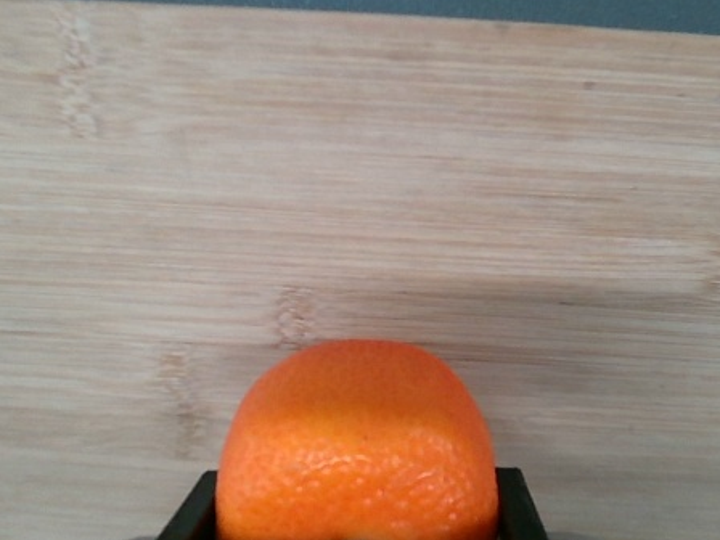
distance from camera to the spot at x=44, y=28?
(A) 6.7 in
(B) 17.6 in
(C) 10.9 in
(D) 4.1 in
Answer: (A) 6.7 in
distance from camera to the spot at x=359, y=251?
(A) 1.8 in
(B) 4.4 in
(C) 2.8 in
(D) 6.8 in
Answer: (D) 6.8 in
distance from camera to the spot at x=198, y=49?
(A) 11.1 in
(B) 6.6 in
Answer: (B) 6.6 in
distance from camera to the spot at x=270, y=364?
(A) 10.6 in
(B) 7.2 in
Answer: (B) 7.2 in
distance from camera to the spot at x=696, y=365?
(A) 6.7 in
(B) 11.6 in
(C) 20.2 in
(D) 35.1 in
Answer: (A) 6.7 in
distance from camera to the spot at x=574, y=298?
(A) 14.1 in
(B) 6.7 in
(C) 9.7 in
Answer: (B) 6.7 in
